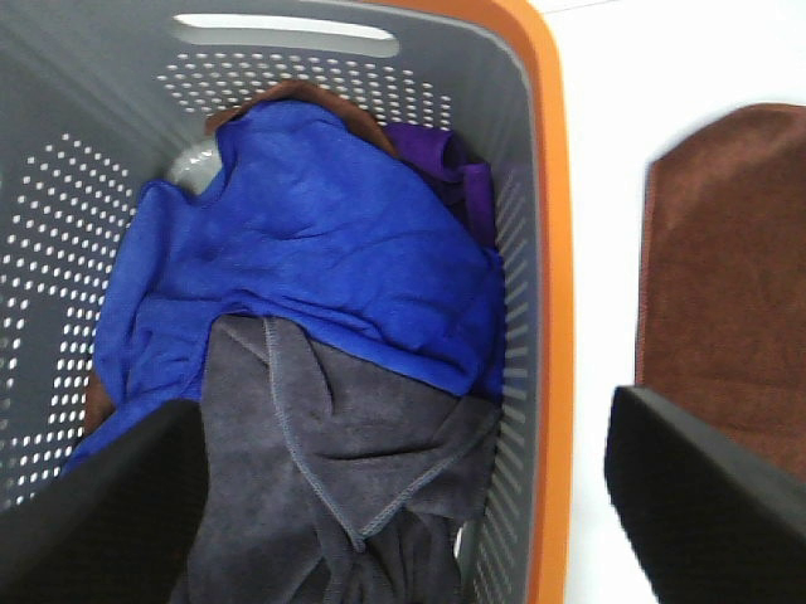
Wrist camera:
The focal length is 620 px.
Input: Please say if the grey cloth located at (340, 478) is on the left or right of the tool.
Output: left
Input: Looking at this wrist-camera photo, should the end effector go up or down to be pointed right at the grey cloth located at (340, 478)?
Output: down
Input: what sideways move puts the gripper in line with the blue cloth located at (302, 239)? In cm, please. No need to be exact. Write numbers in words.
Output: left by six centimetres
Input: Would moving the gripper 60 centimetres in its pointing direction leave it still before the blue cloth located at (302, 239)? Answer yes or no.
Output: no
Input: Distance from the jaw tips to the grey cloth located at (340, 478) along the approach axis? In cm, please. No need to be exact. Write numbers in words.
Output: nineteen centimetres
